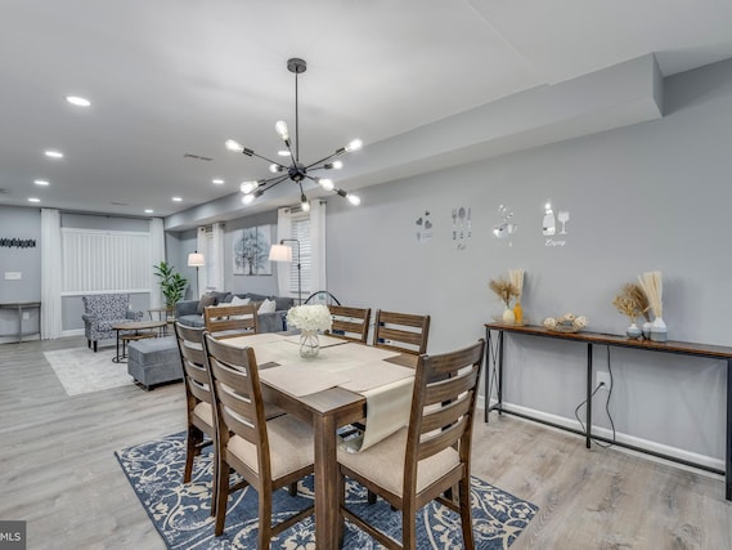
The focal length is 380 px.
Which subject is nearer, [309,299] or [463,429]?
[463,429]

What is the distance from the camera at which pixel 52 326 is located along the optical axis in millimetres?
7229

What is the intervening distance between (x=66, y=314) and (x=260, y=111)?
289 inches

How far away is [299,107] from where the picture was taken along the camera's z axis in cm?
304

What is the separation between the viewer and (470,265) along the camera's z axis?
3717 mm

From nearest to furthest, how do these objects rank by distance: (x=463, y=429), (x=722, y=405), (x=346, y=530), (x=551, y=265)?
(x=463, y=429), (x=346, y=530), (x=722, y=405), (x=551, y=265)

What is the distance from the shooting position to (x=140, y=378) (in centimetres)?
409

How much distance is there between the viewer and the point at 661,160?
2.72 meters

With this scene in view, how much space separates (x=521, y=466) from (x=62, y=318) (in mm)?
8818

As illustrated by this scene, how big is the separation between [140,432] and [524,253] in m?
3.61

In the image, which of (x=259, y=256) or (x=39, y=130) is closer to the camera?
(x=39, y=130)

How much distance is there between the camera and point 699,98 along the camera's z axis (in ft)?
8.47

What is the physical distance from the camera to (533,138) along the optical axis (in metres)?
3.06

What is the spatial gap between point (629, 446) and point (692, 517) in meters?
0.71

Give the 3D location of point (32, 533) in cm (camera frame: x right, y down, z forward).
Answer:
(-172, 133, 185)

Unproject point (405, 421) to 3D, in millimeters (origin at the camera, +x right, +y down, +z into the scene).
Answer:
(194, 728, 1878)

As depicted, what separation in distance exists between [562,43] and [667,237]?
4.97 feet

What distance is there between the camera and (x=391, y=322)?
2823 mm

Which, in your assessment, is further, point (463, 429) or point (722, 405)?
point (722, 405)

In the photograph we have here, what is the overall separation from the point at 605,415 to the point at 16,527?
387 centimetres

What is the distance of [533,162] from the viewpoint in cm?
330

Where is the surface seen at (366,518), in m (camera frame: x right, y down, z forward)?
(0.00, 1.33, 2.06)

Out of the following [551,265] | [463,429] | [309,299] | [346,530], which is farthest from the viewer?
[309,299]
